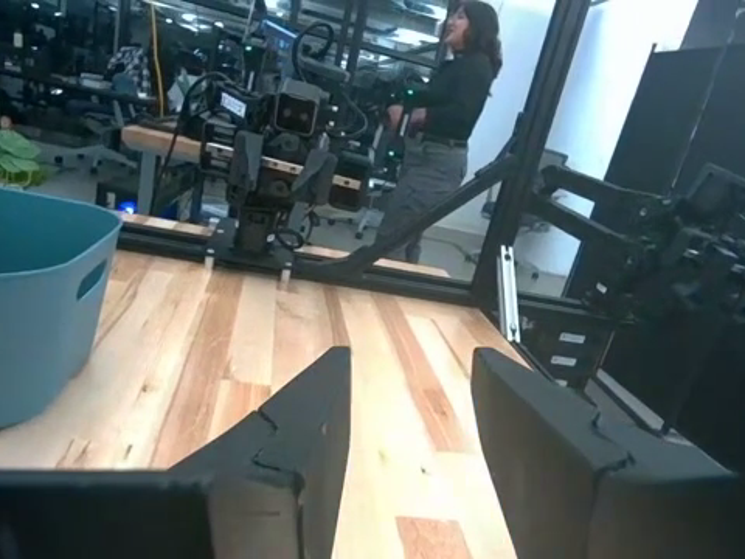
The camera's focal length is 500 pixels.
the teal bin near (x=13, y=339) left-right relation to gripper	left
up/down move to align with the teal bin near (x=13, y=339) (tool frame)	down: 79 millimeters
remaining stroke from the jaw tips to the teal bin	176 millimeters
